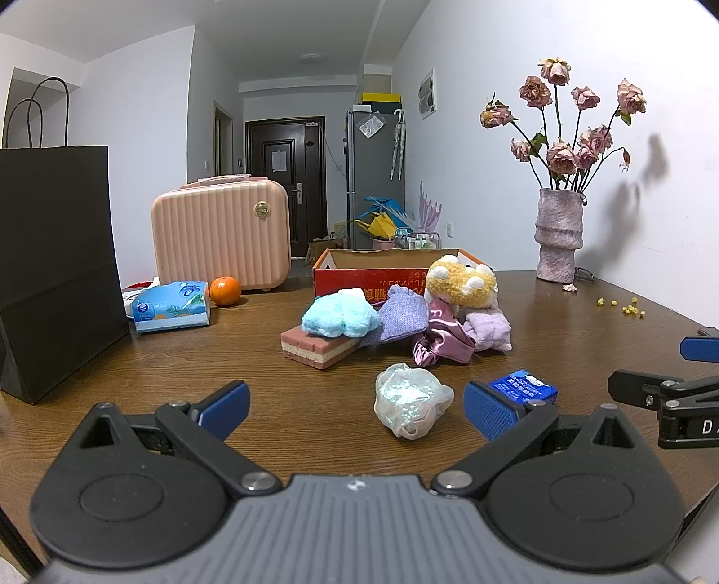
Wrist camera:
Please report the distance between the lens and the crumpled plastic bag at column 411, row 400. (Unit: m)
0.26 m
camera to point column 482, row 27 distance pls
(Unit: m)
1.21 m
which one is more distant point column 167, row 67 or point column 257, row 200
point column 167, row 67
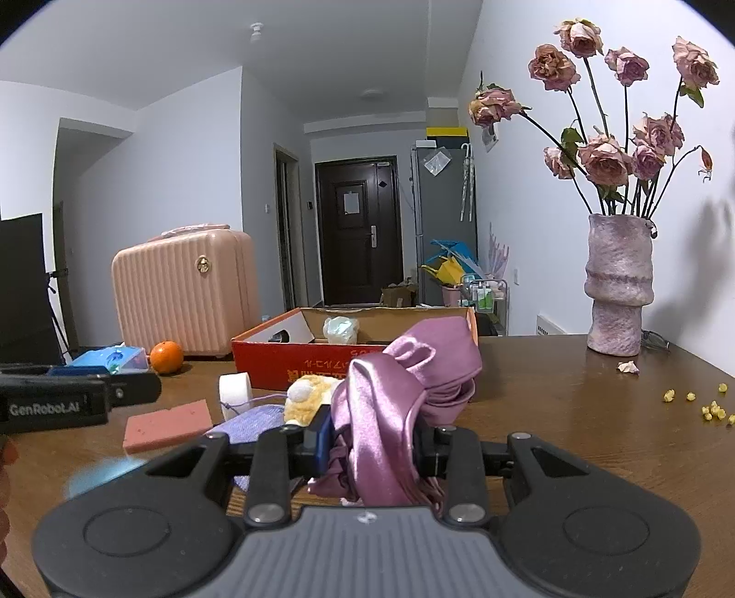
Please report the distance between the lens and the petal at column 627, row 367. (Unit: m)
0.41 m
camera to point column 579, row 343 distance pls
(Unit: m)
0.56 m
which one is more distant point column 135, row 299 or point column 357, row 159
point column 357, row 159
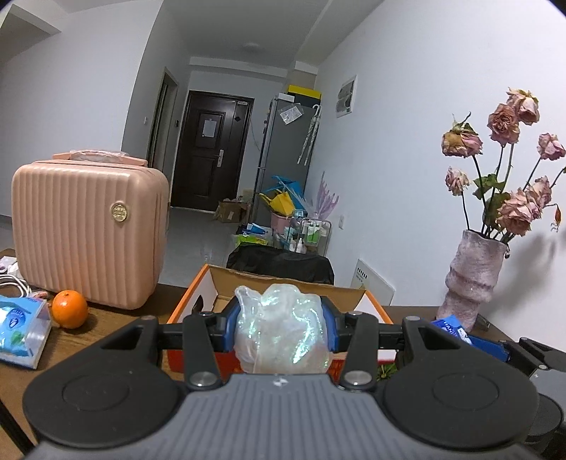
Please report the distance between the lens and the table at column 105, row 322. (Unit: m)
0.34 m
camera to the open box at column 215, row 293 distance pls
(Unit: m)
0.50 m
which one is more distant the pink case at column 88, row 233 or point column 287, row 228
point column 287, row 228
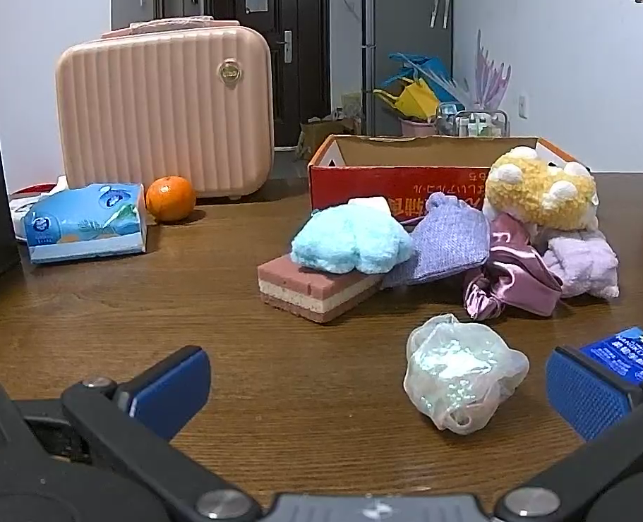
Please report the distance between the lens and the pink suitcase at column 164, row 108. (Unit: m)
0.66 m
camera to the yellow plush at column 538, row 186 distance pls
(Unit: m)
0.42 m
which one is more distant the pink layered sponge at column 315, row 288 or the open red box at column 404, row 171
the open red box
